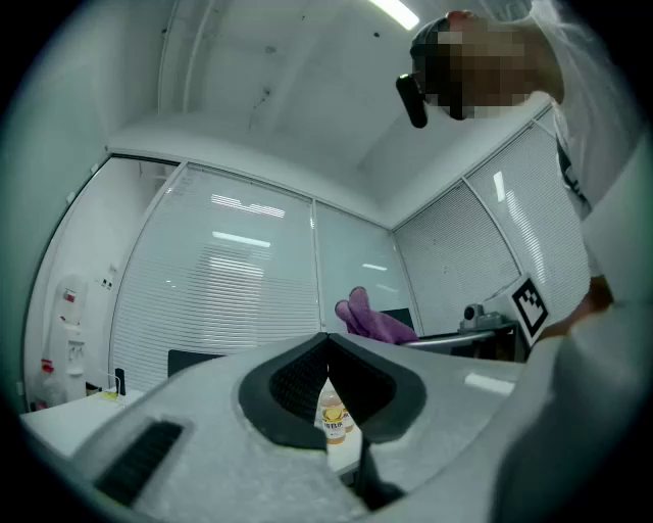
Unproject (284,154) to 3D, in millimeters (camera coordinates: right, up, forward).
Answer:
(-519, 1273, 1616)

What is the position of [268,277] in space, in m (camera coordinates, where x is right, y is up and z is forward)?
(-0.375, -0.113, 0.953)

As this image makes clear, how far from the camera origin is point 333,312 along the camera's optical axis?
3.557 feet

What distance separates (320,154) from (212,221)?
6.343 ft

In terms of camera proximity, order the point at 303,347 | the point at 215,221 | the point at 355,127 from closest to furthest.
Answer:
the point at 303,347 < the point at 215,221 < the point at 355,127

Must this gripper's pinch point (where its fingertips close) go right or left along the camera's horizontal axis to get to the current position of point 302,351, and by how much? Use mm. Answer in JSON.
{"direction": "left", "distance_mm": 22}

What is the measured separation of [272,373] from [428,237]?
2.064 metres

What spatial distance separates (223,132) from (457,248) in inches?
113.81

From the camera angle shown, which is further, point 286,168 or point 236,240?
point 286,168

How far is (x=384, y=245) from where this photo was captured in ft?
6.082

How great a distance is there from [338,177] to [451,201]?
1.503 m

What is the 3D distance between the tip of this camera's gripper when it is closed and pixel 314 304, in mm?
962

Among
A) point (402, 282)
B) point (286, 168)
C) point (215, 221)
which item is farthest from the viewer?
point (402, 282)

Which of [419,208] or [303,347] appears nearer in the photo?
[303,347]

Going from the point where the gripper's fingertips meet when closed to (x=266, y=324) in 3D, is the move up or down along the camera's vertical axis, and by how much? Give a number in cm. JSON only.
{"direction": "down", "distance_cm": 32.0}

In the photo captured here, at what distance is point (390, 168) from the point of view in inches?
86.89

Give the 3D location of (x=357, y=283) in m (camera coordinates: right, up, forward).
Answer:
(0.271, -0.210, 1.339)

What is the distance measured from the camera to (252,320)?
0.787m

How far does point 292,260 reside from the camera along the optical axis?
1.098 metres

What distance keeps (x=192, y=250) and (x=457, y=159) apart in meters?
2.724

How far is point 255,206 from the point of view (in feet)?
3.730

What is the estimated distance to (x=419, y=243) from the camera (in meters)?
1.755

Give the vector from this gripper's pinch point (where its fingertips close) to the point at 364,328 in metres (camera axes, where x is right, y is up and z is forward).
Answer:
(0.029, -0.013, 0.030)

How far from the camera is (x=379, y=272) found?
156.6 cm

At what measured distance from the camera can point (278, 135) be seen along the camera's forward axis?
1740 mm

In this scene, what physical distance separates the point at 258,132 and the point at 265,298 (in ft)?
6.784
